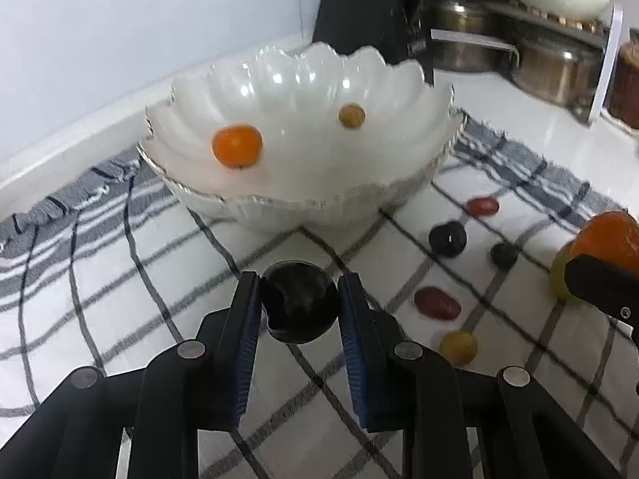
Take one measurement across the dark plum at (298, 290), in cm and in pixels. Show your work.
Real size ≈ 2.9 cm
Endpoints: (290, 260), (312, 341)
Apparent size = √((312 − 290)² + (341 − 260)²) = 84 px
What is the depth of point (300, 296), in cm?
11.3
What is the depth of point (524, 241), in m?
0.249
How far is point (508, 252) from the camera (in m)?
0.231
